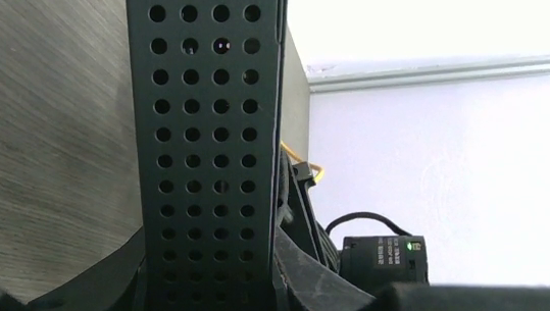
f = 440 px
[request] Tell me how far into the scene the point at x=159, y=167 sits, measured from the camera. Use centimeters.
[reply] Roughly 8.3 centimeters from the viewpoint.
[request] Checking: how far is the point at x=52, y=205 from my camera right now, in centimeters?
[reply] Its depth is about 21.3 centimeters.
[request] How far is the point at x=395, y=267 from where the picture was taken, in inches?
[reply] Roughly 11.4 inches from the viewpoint.
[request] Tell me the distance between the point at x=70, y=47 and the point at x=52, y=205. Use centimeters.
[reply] It's about 8.9 centimeters.
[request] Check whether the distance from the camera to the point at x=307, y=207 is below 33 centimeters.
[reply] Yes.
